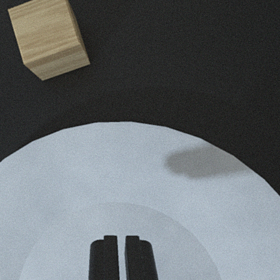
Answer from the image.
If the end effector should aim straight at the block, what in-plane move is needed?
A: 0.041 meters left; 0.087 meters up B: 0.041 meters left; 0.087 meters down C: 0.041 meters right; 0.087 meters up D: 0.041 meters right; 0.087 meters down
A
if the hand moves 0.039 meters straight ahead, does it still fall short of the block
A: No B: Yes
B
